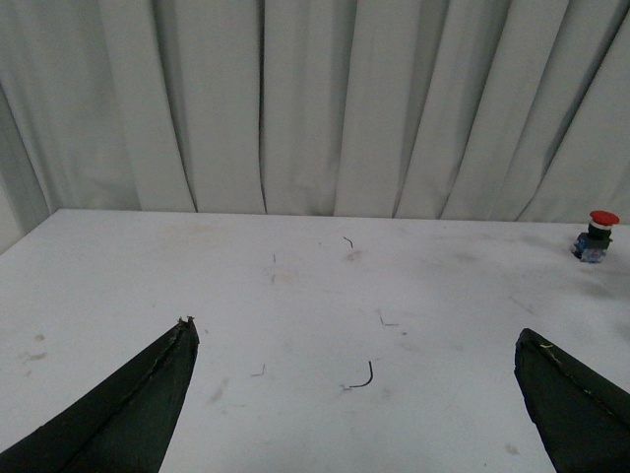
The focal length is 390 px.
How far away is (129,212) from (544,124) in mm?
700

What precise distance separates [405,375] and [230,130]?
0.42m

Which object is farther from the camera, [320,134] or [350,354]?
[320,134]

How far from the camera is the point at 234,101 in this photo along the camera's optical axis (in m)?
0.57

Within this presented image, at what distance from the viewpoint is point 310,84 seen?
556mm

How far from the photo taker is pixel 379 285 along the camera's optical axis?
1.776ft

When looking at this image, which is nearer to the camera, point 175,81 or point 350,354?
point 350,354

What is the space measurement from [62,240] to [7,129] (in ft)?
0.59

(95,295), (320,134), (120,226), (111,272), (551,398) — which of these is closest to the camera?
(551,398)

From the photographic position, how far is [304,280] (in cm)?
54.6

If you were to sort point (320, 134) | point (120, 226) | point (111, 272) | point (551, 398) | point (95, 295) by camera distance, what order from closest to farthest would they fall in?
point (551, 398), point (95, 295), point (111, 272), point (320, 134), point (120, 226)

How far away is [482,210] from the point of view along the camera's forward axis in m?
0.69

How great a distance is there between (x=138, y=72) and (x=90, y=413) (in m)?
0.58

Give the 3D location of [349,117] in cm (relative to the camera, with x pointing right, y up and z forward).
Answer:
(5.1, 18.2, 57.7)

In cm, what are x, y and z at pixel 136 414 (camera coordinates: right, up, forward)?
(-3.4, -3.2, 7.3)

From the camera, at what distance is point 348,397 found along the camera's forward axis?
1.249 feet

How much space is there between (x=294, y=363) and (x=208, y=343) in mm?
101

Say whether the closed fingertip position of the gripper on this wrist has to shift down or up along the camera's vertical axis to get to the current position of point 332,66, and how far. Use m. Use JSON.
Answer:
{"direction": "up", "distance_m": 0.266}

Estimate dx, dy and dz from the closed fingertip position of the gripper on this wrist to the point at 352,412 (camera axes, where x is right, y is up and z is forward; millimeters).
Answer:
(27, -138, 265)

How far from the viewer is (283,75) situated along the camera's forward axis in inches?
21.47

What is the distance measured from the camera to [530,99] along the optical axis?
1.827 ft

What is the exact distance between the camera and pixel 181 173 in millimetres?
644

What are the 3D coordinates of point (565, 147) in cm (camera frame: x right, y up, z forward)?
(39.5, 14.9, 61.4)

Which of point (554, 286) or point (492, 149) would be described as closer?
point (554, 286)

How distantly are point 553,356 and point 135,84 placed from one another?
23.81 inches

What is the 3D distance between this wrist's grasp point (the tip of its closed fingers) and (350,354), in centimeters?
34.4

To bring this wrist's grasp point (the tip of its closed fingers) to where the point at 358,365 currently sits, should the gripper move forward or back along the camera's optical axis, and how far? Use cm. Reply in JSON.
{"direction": "forward", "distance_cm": 31.5}
